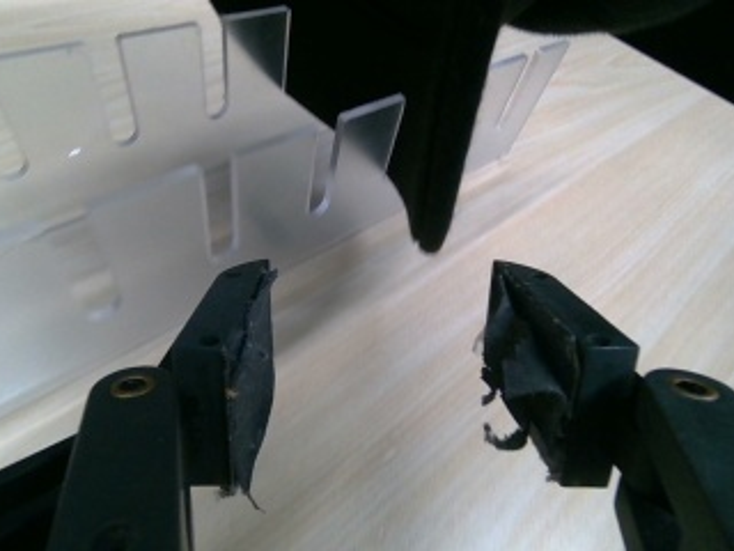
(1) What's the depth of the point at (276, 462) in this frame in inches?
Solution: 6.2
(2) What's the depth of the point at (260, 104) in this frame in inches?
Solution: 8.4
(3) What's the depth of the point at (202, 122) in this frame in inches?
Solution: 7.8
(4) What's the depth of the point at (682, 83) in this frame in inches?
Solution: 16.9
